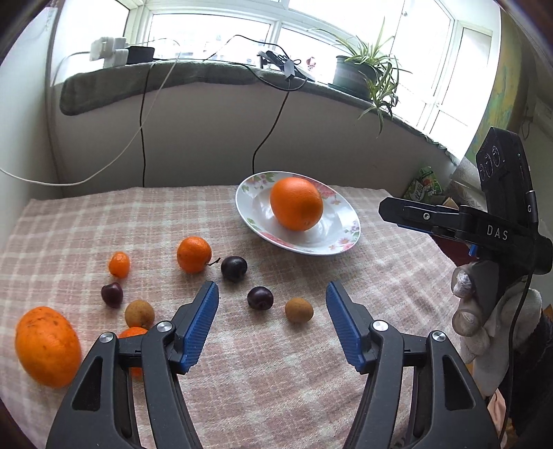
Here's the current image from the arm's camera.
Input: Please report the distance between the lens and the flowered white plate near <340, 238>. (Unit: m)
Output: 0.272 m.
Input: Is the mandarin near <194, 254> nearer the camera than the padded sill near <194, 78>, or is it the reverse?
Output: It looks like the mandarin is nearer.
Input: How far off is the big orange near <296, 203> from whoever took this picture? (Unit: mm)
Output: Its depth is about 243 mm.
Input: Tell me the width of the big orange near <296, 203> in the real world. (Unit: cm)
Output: About 6.5 cm, judging by the image.
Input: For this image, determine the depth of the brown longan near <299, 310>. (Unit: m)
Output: Its depth is about 0.185 m.
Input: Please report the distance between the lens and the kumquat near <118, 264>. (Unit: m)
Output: Depth: 0.172 m.
